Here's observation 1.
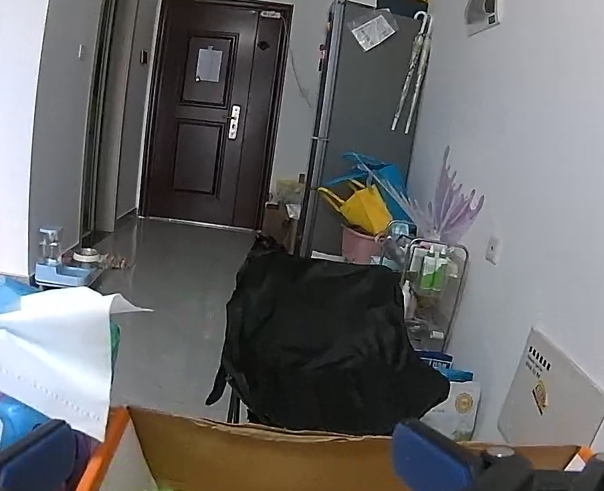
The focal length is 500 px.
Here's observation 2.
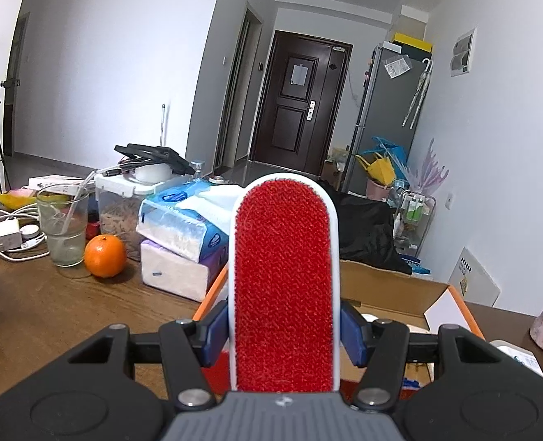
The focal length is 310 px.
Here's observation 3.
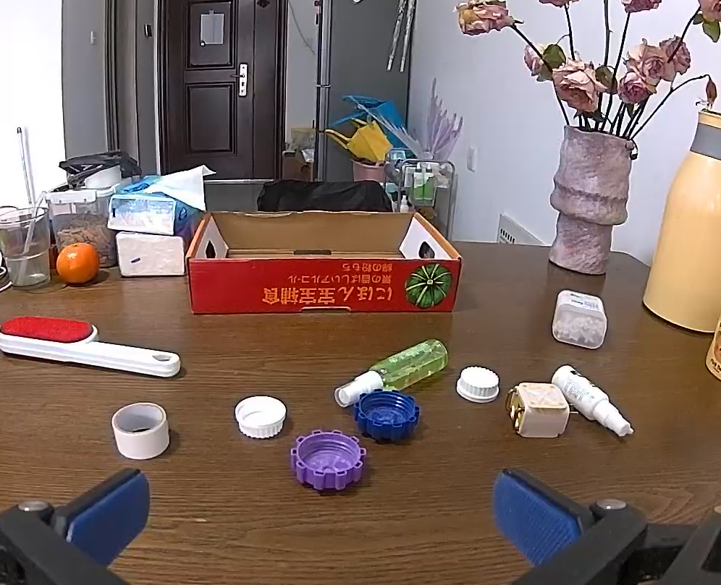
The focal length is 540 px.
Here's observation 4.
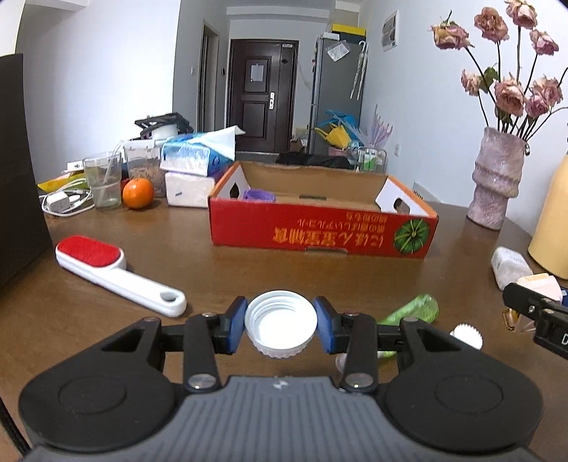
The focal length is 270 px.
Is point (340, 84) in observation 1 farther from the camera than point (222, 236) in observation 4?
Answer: yes
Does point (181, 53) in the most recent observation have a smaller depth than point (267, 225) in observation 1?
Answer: yes
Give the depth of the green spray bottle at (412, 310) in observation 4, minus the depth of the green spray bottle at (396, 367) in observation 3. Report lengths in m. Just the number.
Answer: -0.27
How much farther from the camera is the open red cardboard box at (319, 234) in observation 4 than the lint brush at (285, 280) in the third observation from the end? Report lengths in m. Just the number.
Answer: 0.23
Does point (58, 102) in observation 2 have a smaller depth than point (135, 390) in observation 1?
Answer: no
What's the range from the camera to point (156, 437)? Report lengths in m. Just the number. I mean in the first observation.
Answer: 0.28
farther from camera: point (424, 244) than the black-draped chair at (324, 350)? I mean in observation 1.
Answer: yes
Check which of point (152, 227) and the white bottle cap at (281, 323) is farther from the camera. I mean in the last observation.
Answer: point (152, 227)
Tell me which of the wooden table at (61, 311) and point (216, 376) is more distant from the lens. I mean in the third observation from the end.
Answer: wooden table at (61, 311)
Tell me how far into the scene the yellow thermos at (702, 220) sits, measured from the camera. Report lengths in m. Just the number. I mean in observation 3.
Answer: 0.66
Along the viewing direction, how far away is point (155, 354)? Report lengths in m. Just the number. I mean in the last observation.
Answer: 0.08
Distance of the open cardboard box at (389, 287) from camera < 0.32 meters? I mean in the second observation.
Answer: no
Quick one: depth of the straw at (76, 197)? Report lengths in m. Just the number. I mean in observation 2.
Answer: 0.40
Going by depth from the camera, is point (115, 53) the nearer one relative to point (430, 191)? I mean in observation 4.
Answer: no
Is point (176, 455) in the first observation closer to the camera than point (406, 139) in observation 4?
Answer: yes
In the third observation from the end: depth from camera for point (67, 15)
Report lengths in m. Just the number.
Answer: 2.32
